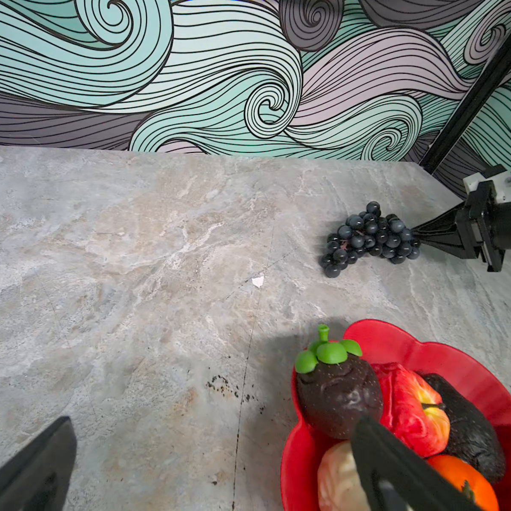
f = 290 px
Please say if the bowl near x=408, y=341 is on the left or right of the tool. Right
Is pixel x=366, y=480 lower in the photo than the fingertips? Yes
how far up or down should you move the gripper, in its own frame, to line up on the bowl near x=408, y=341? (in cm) 10.5 cm down
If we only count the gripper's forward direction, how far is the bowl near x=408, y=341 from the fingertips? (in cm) Roughly 15.9 cm
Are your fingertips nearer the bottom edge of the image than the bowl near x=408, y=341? Yes
